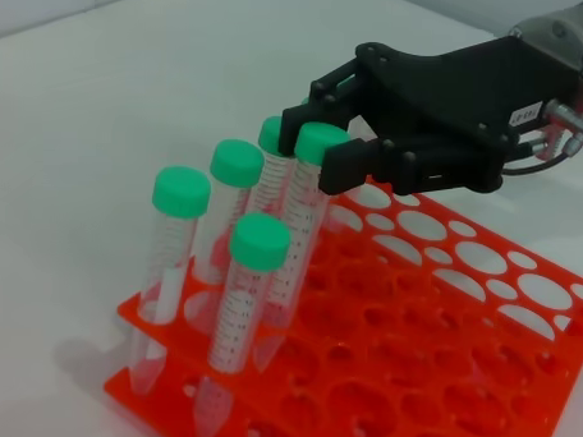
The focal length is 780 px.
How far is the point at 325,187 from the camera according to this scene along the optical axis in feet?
1.00

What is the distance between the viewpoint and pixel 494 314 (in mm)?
414

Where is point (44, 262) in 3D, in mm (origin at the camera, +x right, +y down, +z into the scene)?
(-129, 23, 407)

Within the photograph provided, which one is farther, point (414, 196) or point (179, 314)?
point (414, 196)

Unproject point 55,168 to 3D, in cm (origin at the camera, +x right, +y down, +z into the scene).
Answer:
(-14.5, -3.1, 47.8)

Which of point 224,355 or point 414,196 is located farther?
point 414,196

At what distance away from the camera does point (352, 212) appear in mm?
442

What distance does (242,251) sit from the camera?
0.27m

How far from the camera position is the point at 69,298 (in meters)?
0.39

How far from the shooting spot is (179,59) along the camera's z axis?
2.129 ft

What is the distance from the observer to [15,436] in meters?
0.32

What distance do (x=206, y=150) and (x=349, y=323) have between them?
225mm

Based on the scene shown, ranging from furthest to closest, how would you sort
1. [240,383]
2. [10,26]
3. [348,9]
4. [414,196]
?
[348,9] → [10,26] → [414,196] → [240,383]

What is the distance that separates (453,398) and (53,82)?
0.37 metres

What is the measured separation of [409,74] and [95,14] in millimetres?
418

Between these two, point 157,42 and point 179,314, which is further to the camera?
point 157,42

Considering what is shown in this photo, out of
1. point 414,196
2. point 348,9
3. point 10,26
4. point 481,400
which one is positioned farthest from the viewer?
point 348,9

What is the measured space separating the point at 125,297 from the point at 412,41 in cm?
53.5

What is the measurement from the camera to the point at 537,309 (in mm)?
421

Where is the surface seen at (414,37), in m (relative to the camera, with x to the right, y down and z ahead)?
(0.134, -0.198, 0.849)

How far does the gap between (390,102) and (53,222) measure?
0.21 m

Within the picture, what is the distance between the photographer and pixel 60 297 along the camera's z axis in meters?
0.39

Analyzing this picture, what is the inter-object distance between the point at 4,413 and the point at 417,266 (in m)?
0.22
